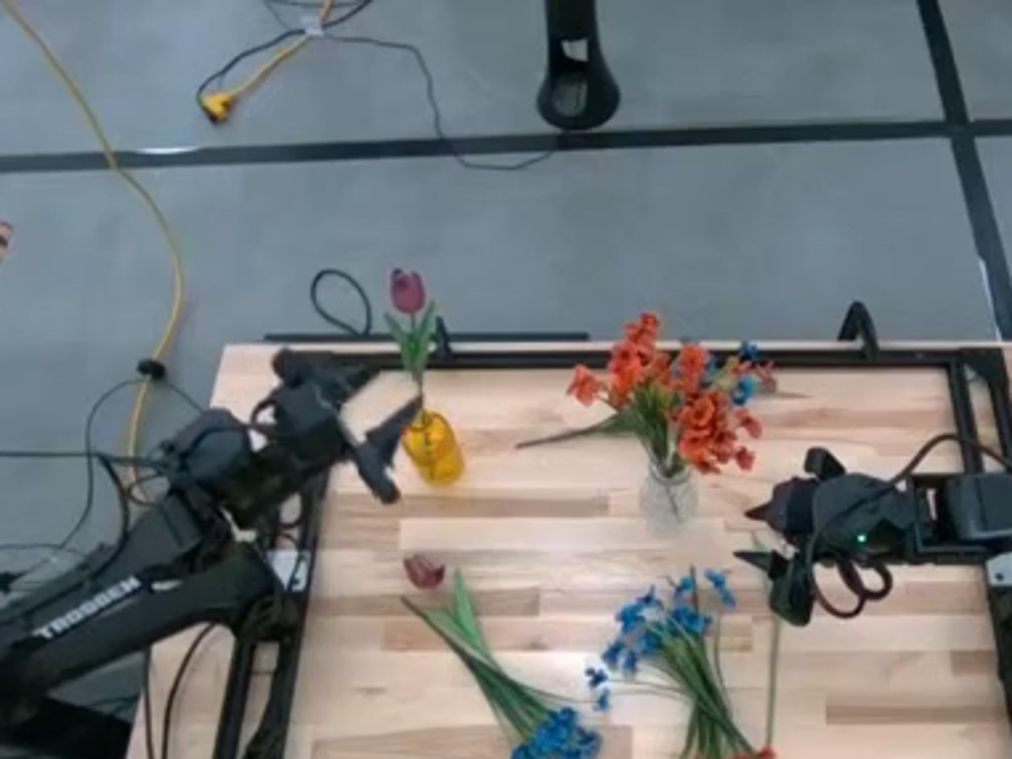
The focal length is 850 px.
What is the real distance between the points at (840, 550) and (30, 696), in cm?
78.4
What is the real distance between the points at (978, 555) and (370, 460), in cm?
56.6
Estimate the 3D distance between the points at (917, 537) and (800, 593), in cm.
13.6
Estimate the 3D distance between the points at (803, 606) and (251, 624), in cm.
60.0
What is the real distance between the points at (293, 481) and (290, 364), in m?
0.117
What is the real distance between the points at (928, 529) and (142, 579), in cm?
72.3
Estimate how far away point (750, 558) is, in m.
0.893
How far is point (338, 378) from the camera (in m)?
0.850
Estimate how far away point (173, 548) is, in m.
0.780
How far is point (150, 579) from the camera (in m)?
0.800
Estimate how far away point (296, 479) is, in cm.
82.2
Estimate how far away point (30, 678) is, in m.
0.793
